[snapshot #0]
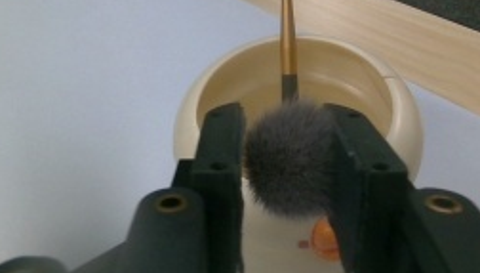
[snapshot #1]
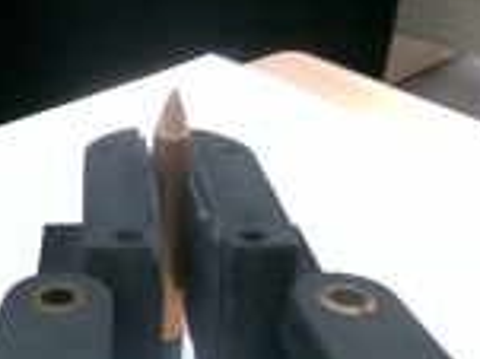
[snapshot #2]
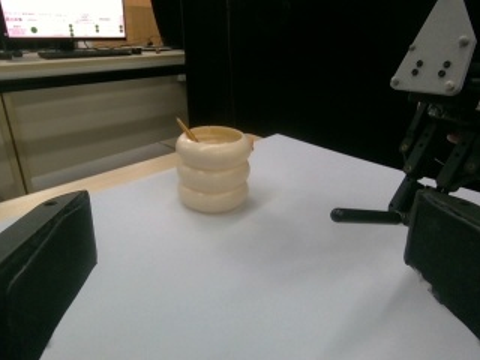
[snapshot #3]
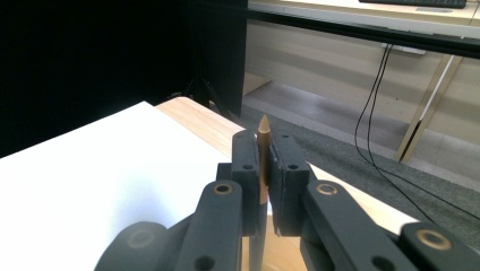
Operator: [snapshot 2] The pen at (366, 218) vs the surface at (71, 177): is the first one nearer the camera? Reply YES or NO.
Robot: YES
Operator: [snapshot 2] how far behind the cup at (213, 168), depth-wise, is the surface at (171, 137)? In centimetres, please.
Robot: 158.4
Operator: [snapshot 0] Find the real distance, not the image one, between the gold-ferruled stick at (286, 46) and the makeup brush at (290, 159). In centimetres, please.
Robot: 10.7
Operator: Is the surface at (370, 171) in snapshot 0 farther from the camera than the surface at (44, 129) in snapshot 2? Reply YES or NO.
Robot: NO
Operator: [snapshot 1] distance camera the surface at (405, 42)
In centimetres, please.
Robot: 209.7
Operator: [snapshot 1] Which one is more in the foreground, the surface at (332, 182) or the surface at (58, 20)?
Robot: surface at (332, 182)
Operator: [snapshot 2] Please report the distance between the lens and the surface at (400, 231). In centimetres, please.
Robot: 43.6
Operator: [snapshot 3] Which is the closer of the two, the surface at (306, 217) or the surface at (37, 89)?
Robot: surface at (306, 217)
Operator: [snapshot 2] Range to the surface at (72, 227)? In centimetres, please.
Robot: 7.7
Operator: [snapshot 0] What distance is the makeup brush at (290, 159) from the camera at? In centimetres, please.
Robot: 8.9
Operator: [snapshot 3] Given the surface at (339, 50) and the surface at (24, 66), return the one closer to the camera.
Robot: surface at (24, 66)
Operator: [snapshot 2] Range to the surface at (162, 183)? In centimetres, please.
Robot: 52.3
